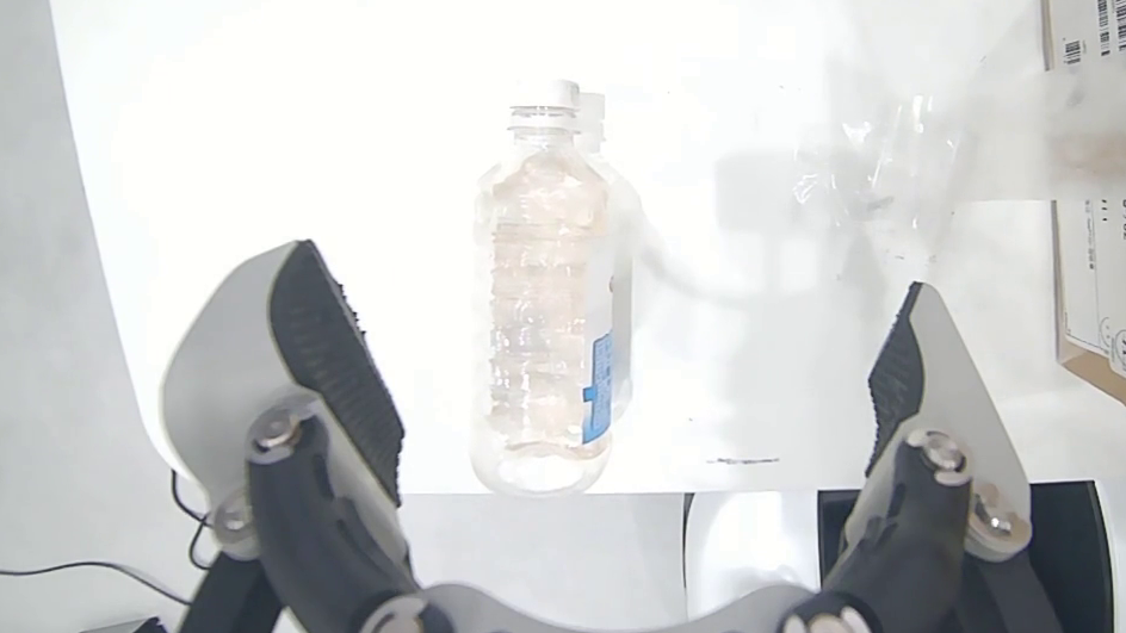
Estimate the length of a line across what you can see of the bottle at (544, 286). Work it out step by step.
True span ≈ 17.4 cm
Opposite edges: (540, 494), (548, 83)
Span in pixels = √((548 - 540)² + (494 - 83)²) = 411 px
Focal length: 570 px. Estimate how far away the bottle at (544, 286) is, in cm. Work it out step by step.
Depth = focal length × true span / span in pixels = 570 × 17.4 / 411 = 24.1 cm
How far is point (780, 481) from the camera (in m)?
0.302
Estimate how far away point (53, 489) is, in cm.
114.8
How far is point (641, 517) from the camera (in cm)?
105.3
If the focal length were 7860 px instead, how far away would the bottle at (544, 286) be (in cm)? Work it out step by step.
Depth = focal length × true span / span in pixels = 7860 × 17.4 / 411 = 332.8 cm
